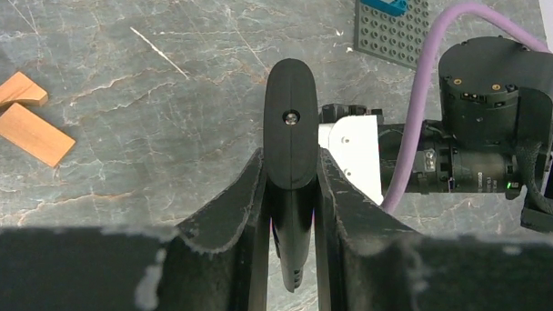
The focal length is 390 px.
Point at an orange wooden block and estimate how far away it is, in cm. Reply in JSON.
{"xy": [21, 125], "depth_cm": 28.2}
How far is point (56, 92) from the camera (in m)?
0.32
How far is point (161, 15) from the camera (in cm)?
37.9
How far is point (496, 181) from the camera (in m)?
0.27
